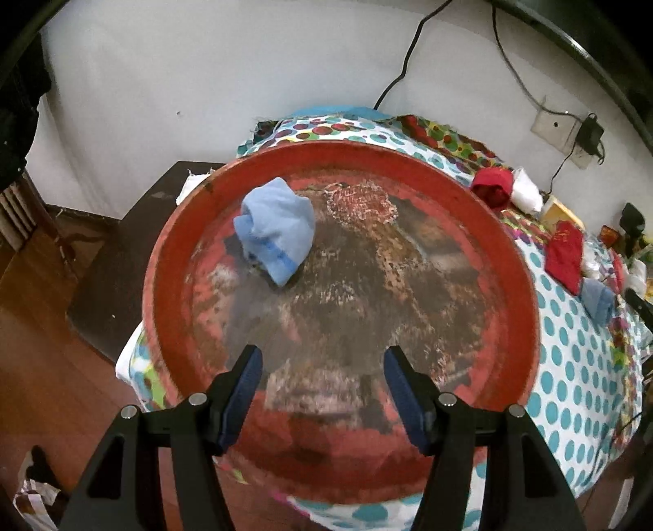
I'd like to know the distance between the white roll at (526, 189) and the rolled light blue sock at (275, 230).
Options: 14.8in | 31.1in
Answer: 14.8in
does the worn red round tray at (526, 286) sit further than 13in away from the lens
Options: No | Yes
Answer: No
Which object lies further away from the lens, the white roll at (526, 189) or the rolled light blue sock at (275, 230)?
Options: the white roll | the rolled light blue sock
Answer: the white roll
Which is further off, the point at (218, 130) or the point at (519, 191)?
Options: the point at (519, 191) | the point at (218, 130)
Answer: the point at (218, 130)
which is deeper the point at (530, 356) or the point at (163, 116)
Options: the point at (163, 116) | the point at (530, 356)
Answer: the point at (163, 116)
